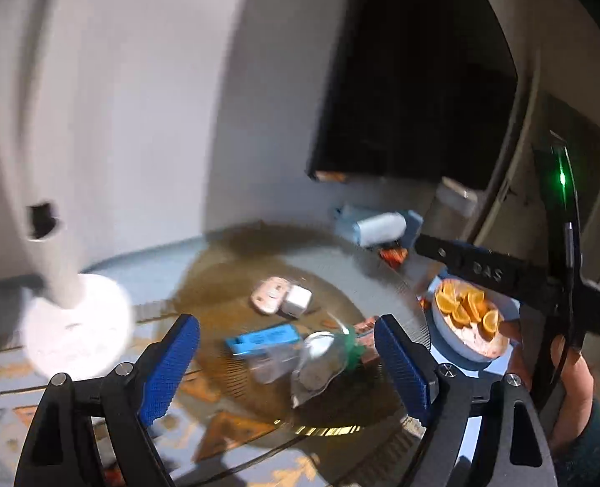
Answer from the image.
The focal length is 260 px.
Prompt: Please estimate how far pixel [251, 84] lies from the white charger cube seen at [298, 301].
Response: About 11.2 inches

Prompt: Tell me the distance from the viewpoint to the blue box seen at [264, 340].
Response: About 10.0 inches

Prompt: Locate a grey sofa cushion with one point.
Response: No grey sofa cushion visible

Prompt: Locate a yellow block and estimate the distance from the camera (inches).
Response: Yellow block not found

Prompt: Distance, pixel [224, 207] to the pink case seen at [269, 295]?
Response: About 5.8 inches

